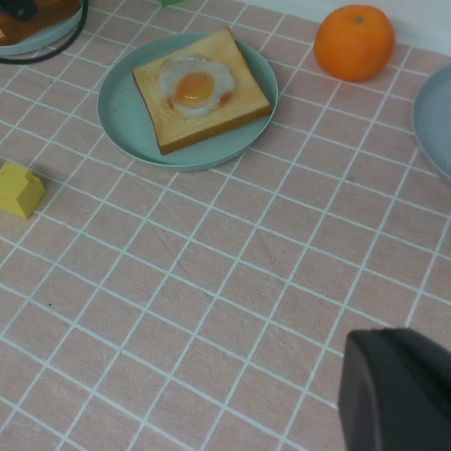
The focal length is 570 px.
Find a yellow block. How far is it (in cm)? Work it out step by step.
Location: (15, 188)
Edges: (3, 210), (29, 170)
Size in pixels = sqrt((29 - 3)^2 + (210 - 170)^2) = 48 px
Real size: about 4.7 cm
Depth = focal length * real size / size in pixels = 570 * 4.7 / 48 = 55.8 cm
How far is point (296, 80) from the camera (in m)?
0.60
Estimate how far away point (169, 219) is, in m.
0.53
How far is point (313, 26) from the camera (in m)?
0.64
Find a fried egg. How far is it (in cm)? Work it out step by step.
Location: (196, 79)
Edges: (159, 85), (235, 85)
Size in pixels = 235 - 159 = 76 px
Real size: about 7.7 cm
Depth = focal length * real size / size in pixels = 570 * 7.7 / 76 = 57.8 cm
